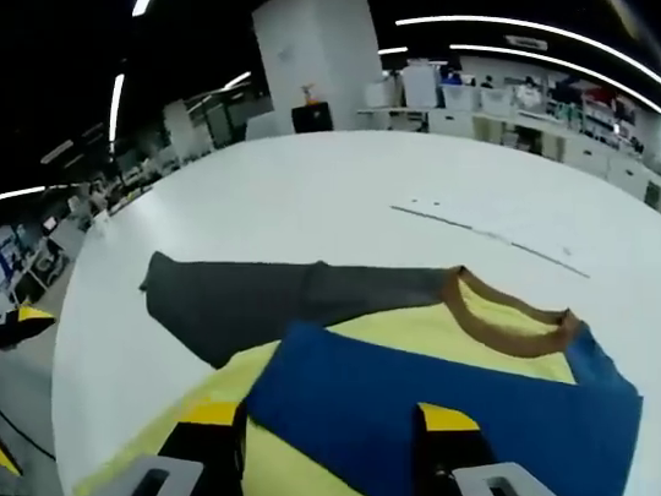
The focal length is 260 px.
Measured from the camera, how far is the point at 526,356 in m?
0.136

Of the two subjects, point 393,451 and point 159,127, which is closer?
point 393,451

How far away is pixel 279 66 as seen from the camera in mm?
2488

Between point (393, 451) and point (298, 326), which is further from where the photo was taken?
point (298, 326)

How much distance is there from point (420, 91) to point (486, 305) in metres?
2.310

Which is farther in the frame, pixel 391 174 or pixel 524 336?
pixel 391 174

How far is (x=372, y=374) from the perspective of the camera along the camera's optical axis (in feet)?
0.509

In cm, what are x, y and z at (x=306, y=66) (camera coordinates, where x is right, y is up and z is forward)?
(-23.3, 198.6, 230.7)

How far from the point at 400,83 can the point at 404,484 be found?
8.862 feet

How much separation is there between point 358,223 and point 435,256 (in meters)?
0.117

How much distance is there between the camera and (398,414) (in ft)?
0.416

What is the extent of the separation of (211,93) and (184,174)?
4.872m

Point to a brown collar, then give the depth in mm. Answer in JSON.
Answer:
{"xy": [504, 326], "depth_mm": 163}

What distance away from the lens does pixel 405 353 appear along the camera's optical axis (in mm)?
165

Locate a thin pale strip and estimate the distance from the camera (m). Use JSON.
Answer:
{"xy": [492, 234], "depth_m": 0.275}

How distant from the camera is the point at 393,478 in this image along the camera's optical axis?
0.095 metres

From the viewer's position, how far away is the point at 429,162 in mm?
530

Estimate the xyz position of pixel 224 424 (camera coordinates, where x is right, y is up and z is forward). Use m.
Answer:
(-0.038, -0.061, 0.070)

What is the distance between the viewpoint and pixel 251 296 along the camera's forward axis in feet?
0.826
